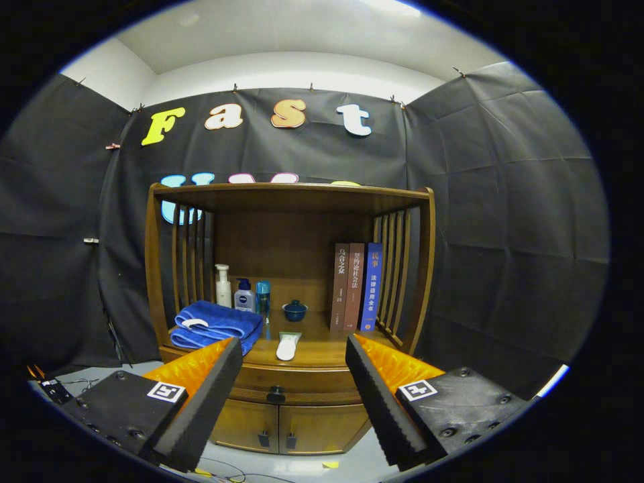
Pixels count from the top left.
the white pump bottle seen at (223,287) depth value: 54.7cm
distance between the countertop seen at (324,348) and the small blue lidded bowl seen at (294,310): 17.6cm
the small blue lidded bowl seen at (294,310) camera distance: 58.1cm
